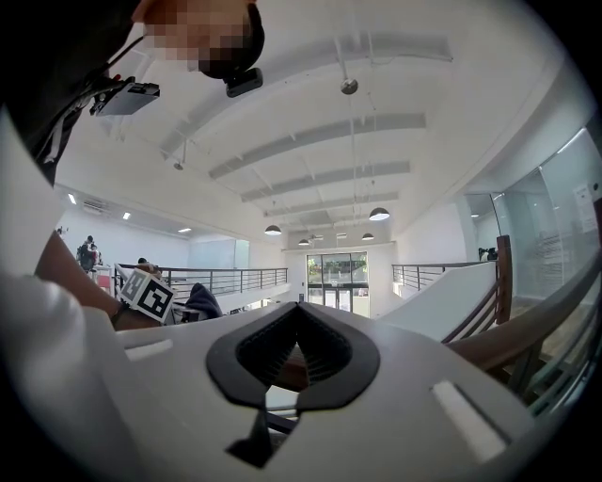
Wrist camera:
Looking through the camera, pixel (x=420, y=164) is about 7.7 feet away.
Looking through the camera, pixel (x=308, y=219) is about 19.5 feet away.
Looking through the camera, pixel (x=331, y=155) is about 9.2 feet away.
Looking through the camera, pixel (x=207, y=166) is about 9.5 feet away.
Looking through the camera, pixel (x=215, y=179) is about 10.7 feet away.
